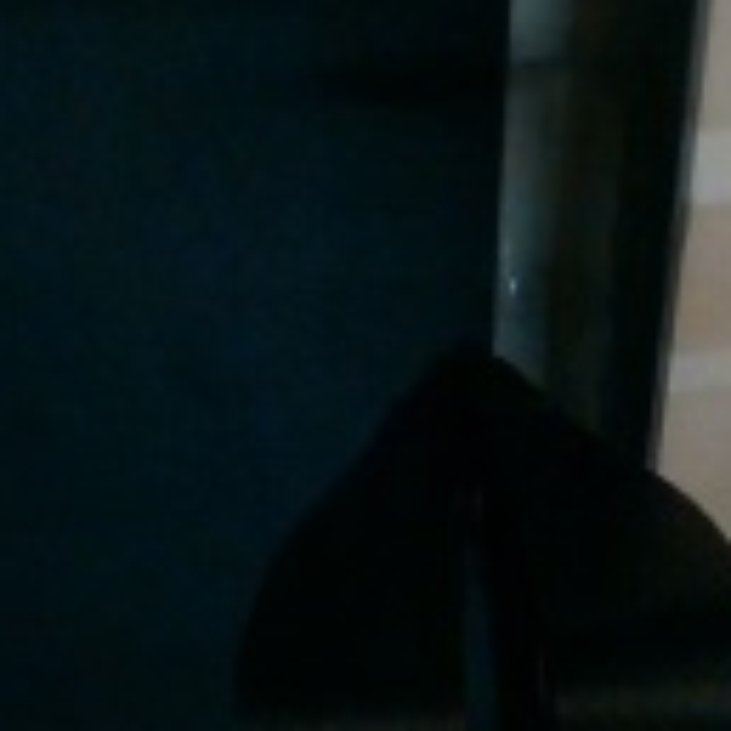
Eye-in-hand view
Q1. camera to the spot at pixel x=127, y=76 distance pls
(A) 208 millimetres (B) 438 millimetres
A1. A

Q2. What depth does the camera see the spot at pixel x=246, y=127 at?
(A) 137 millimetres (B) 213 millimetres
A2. B

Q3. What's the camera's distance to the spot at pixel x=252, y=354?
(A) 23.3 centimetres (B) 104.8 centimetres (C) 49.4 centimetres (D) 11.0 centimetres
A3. A

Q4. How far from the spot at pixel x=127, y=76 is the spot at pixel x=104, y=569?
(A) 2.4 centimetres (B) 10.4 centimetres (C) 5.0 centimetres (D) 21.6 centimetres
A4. B

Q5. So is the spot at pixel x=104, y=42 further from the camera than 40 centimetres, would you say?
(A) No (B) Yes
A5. A

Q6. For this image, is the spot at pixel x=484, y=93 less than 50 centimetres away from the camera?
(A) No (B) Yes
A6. B

